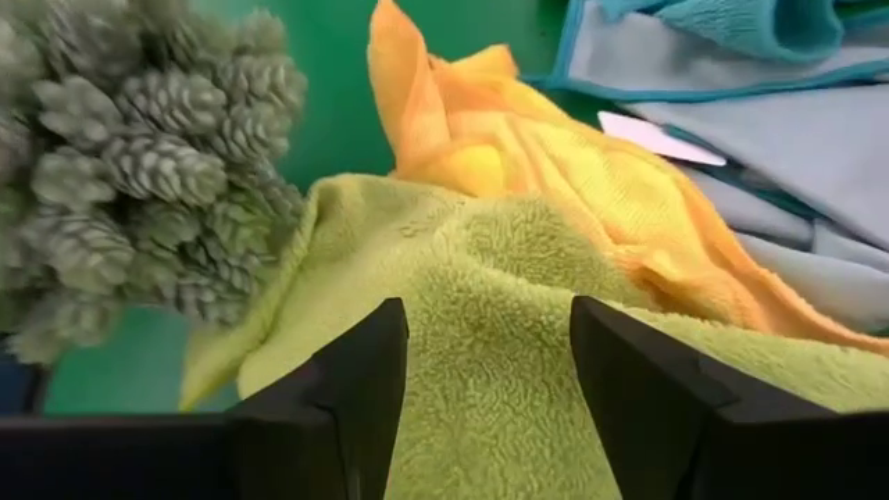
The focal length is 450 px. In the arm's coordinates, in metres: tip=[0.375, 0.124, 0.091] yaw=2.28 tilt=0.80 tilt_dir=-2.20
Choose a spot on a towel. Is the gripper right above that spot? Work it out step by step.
Towel: pixel (486, 263)
Going straight down, the gripper lands at: (492, 335)
Offset right in the picture ≈ -0.001 m
Offset up in the picture ≈ 0.021 m
Picture right, in the arm's axes = (cos(yaw), sin(yaw)) = (cos(2.28), sin(2.28)) = (-0.651, 0.759)
Picture up, in the arm's axes = (-sin(yaw), cos(yaw)) = (-0.759, -0.651)
Move = offset right · picture right + offset up · picture up = -0.001 · (-0.651, 0.759) + 0.021 · (-0.759, -0.651) = (-0.015, -0.014) m
Target = tip + move = (0.375, 0.124) + (-0.015, -0.014) = (0.360, 0.110) m
Length of the move = √((-0.015)² + (-0.014)²) = 0.021 m
Lined up (within 0.02 m)? 0.021 ≥ 0.02, so no
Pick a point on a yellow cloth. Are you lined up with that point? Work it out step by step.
Yellow cloth: pixel (486, 140)
Going straight down, the gripper lands at: (492, 335)
Offset right in the picture ≈ -0.002 m
Offset up in the picture ≈ 0.085 m
Picture right, in the arm's axes = (cos(yaw), sin(yaw)) = (cos(2.28), sin(2.28)) = (-0.651, 0.759)
Picture up, in the arm's axes = (-sin(yaw), cos(yaw)) = (-0.759, -0.651)
Move = offset right · picture right + offset up · picture up = -0.002 · (-0.651, 0.759) + 0.085 · (-0.759, -0.651) = (-0.063, -0.057) m
Target = tip + move = (0.375, 0.124) + (-0.063, -0.057) = (0.312, 0.067) m
Length of the move = √((-0.063)² + (-0.057)²) = 0.085 m
Lined up (within 0.02 m)? 0.085 ≥ 0.02, so no
